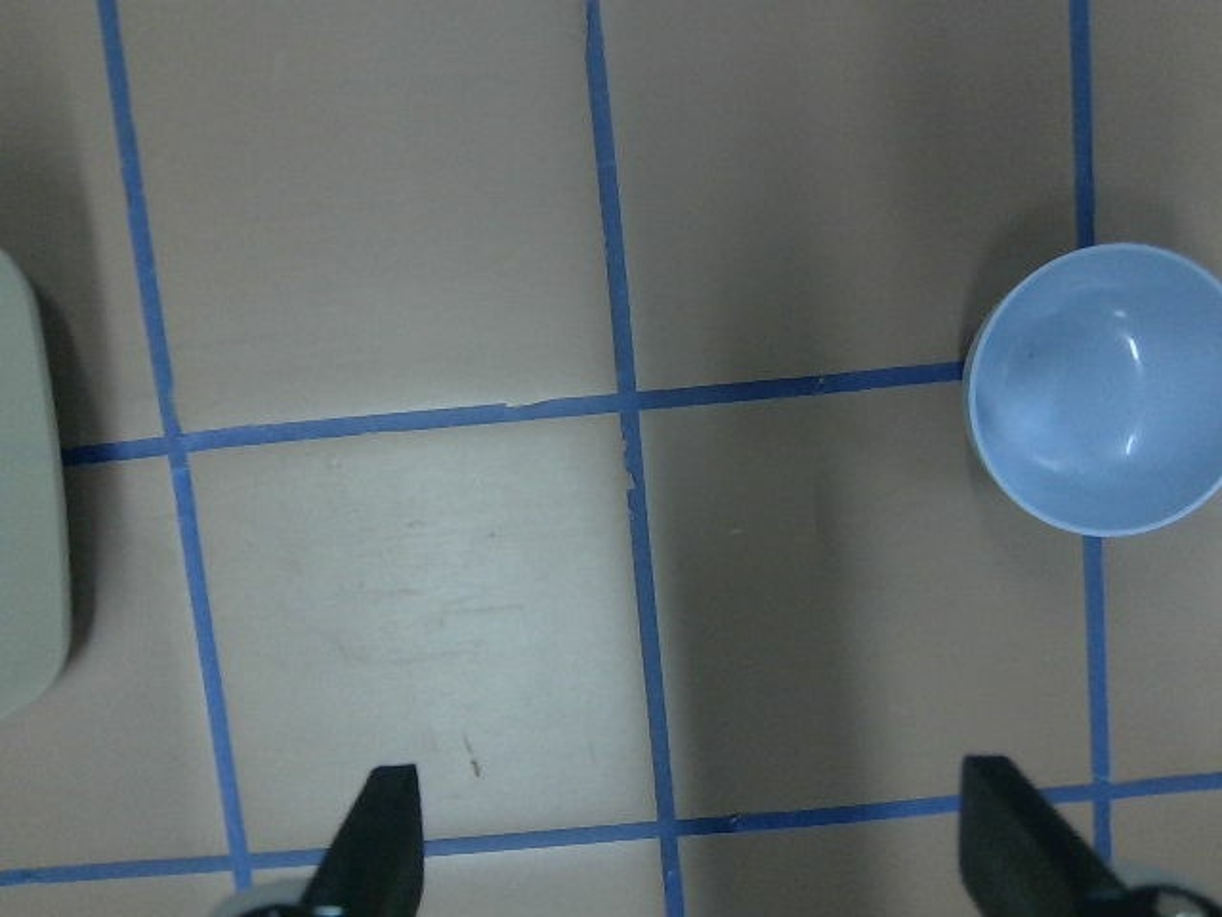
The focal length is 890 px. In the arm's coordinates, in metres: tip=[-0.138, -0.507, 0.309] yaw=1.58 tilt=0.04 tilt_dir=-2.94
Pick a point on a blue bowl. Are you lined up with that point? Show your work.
Blue bowl: at (1093, 377)
Where the gripper would land: (649, 529)
Offset right in the image: about 0.229 m
Offset up in the image: about 0.076 m
Image right, in the arm's axes = (cos(yaw), sin(yaw)) = (cos(1.58), sin(1.58)) = (-0.009, 1.000)
Image up, in the arm's axes = (-sin(yaw), cos(yaw)) = (-1.000, -0.009)
Move = offset right * image right + offset up * image up = 0.229 * (-0.009, 1.000) + 0.076 * (-1.000, -0.009) = (-0.078, 0.228) m
New position = tip + move = (-0.138, -0.507) + (-0.078, 0.228) = (-0.216, -0.279) m
Distance to move = sqrt((-0.078)^2 + 0.228^2) = 0.241 m
Lined up (within 0.02 m)? 0.241 >= 0.02, so no
